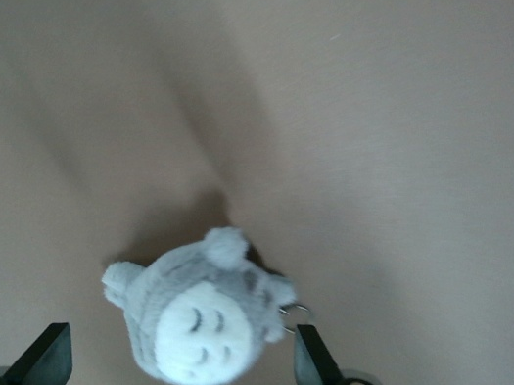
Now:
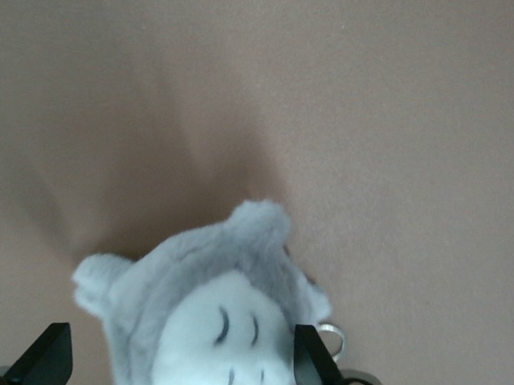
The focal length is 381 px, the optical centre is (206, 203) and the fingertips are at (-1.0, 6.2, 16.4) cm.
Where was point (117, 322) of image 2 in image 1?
[131, 315]
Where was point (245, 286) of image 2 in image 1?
[212, 292]
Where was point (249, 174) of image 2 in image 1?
[224, 201]
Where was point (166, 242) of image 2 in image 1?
[163, 257]
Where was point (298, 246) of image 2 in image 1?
[266, 247]
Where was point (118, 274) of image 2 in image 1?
[132, 279]
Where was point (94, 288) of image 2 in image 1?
[117, 288]
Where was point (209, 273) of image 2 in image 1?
[186, 285]
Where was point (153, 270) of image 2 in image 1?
[150, 282]
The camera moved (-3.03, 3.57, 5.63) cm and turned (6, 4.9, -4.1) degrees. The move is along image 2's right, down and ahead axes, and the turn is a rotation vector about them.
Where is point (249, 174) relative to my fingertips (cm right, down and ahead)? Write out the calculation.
In image 1: (224, 201)
Lens distortion: small
With the camera's turn undone = (224, 201) rotated by (-6, -4.9, 4.1) degrees = (190, 241)
Disparity in y = 241 - 174 = 67 px
Pixels from centre = 241 - 203 = 38 px
Depth = (focal length × move down - pixels from centre × move ahead) / disparity = (381 × 3.57 - 38 × 5.63) / 67 = (1360.17 - 213.94) / 67 = 1146.23 / 67 = 17.1 cm
Right of the camera = (x - centre x) × depth / focal length = (249 - 206) × 17.1 / 381 = 1.9 cm
Down from the camera = (y - centre y) × depth / focal length = (174 - 203) × 17.1 / 381 = -1.3 cm
From the fingertips = (right, down, depth) - fingertips = (1.9, -1.3, 17.1) - (-1.0, 6.2, 16.4) = (2.9, -7.5, 0.7) cm
If I closed now, would that point be between the fingertips? no
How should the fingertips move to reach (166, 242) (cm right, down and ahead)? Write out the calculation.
In image 1: (163, 257)
Lens distortion: small
With the camera's turn undone = (163, 257) rotated by (-6, -4.9, 4.1) degrees = (123, 295)
Disparity in y = 295 - 242 = 53 px
Pixels from centre = 295 - 203 = 92 px
Depth = (focal length × move down - pixels from centre × move ahead) / disparity = (381 × 3.57 - 92 × 5.63) / 53 = (1360.17 - 517.96) / 53 = 842.21 / 53 = 15.9 cm
Right of the camera = (x - centre x) × depth / focal length = (166 - 206) × 15.9 / 381 = -1.7 cm
Down from the camera = (y - centre y) × depth / focal length = (242 - 203) × 15.9 / 381 = 1.6 cm
From the fingertips = (right, down, depth) - fingertips = (-1.7, 1.6, 15.9) - (-1.0, 6.2, 16.4) = (-0.7, -4.6, -0.5) cm
If I closed now, would that point be between the fingertips? no
